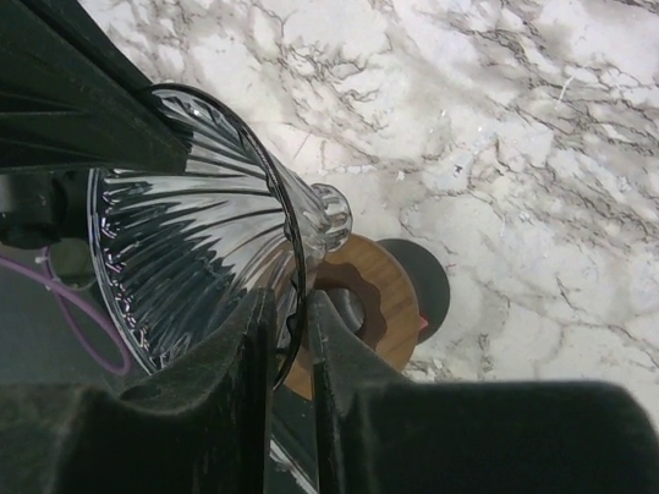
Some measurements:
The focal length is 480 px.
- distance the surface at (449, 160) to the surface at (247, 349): 0.329 metres.
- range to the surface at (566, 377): 0.362 metres.
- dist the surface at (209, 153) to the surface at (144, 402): 0.120 metres.
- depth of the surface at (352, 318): 0.278 metres.
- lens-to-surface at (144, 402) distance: 0.066 metres.
